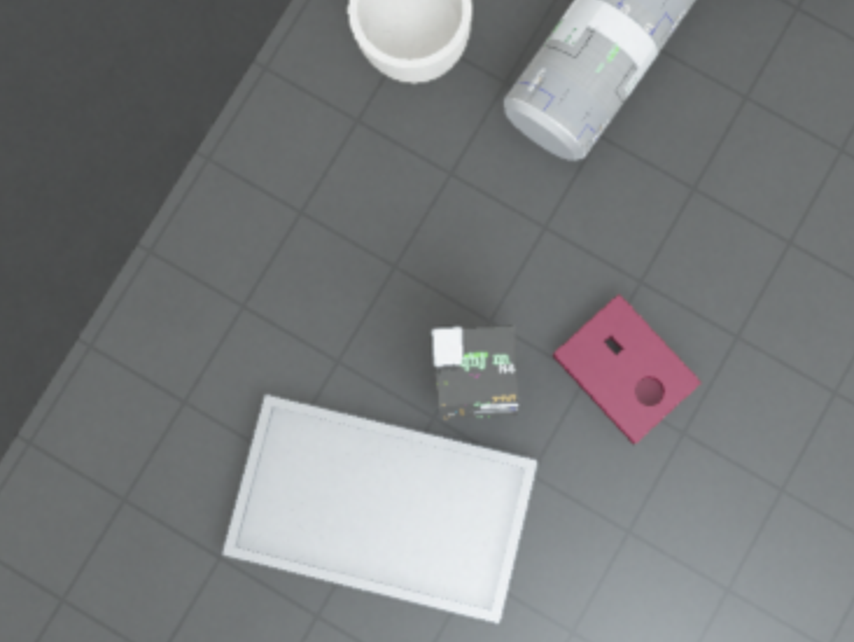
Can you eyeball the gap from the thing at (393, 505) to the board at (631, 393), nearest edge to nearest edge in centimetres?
4.4 cm.
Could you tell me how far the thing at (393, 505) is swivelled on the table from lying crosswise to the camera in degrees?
14 deg.
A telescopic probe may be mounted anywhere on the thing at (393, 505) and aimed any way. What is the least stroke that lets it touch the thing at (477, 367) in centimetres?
1.0 cm.
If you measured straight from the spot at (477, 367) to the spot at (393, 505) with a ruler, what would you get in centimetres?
12.1 cm.
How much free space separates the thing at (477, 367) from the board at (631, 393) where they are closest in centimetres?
2.1 cm.
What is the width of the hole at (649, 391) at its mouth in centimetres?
1.6 cm.
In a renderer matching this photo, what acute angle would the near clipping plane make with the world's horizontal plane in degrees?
8 deg.
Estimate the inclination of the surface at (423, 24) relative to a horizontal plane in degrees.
0 deg.
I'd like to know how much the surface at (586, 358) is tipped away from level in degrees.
0 deg.
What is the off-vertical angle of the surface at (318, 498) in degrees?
90 deg.
